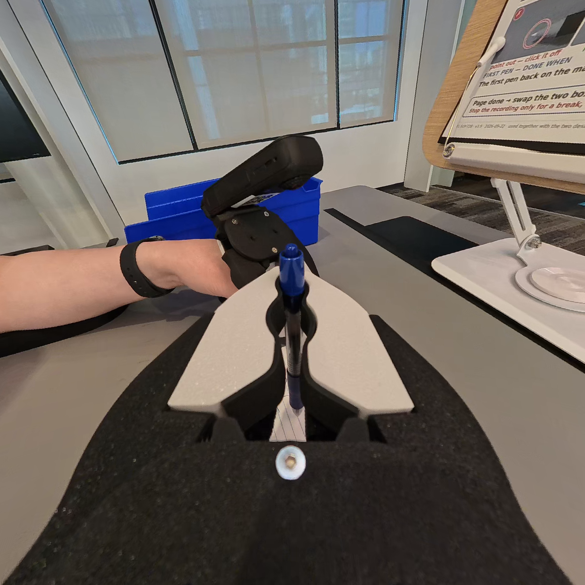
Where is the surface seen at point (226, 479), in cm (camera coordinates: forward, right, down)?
(4.6, -1.2, 3.5)

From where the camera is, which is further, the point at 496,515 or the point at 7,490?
the point at 7,490

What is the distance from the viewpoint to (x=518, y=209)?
27.8 cm

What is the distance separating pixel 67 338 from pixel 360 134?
3.266 m

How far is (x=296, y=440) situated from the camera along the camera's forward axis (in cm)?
17.4

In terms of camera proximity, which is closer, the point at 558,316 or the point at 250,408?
the point at 250,408

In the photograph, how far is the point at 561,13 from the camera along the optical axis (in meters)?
0.182

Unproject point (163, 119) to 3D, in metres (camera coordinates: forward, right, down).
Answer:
(2.210, -1.159, -1.560)

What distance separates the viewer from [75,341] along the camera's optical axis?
0.977ft

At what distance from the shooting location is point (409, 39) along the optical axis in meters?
2.463

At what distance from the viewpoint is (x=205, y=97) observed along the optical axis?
7.318 feet

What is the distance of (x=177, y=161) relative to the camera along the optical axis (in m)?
2.359

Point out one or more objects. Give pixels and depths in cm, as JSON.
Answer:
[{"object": "printed sheet", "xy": [522, 79], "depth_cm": 20.1}, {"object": "pen", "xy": [292, 316], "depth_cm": 11.9}, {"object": "blue bin", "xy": [177, 215], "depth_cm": 32.1}]

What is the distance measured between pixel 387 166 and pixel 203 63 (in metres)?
2.215

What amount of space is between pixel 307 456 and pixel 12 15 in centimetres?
304.3

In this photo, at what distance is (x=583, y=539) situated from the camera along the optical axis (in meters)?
0.122

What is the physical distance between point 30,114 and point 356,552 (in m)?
2.758

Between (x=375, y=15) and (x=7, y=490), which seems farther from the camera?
(x=375, y=15)
